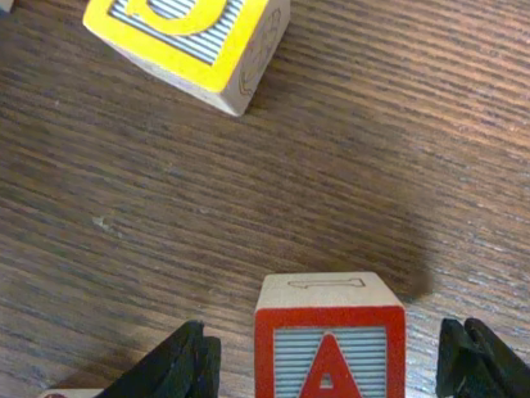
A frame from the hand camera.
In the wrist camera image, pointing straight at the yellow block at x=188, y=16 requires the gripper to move up.
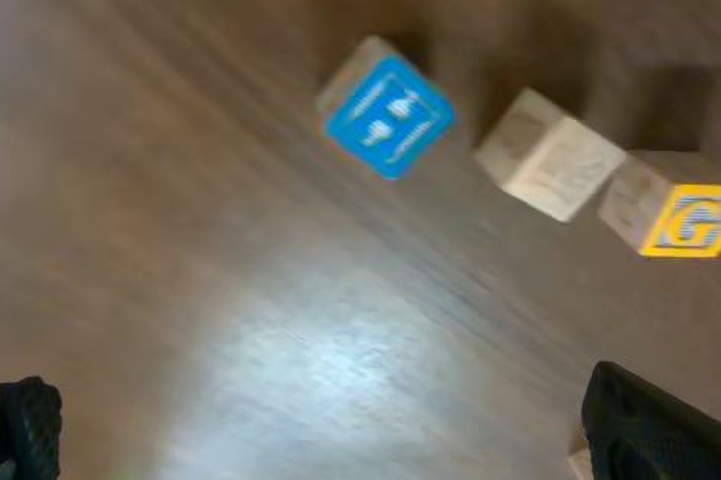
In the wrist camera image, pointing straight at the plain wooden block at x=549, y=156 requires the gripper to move up.
